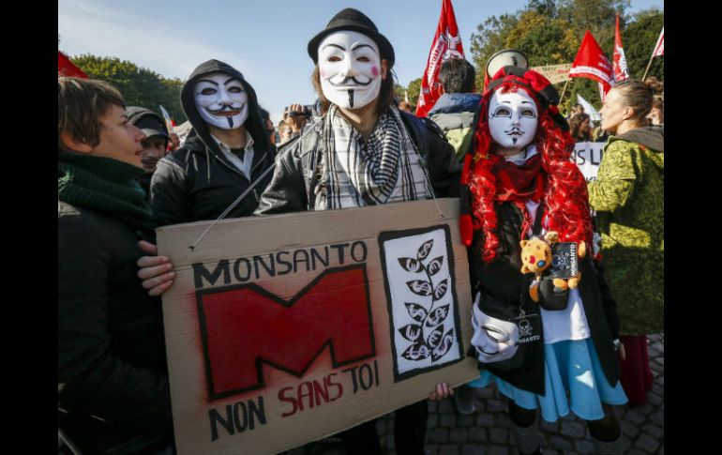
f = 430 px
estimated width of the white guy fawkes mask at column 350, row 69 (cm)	16.4
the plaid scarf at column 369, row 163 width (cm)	27.1
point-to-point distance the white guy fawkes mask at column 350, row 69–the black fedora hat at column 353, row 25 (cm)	11.3
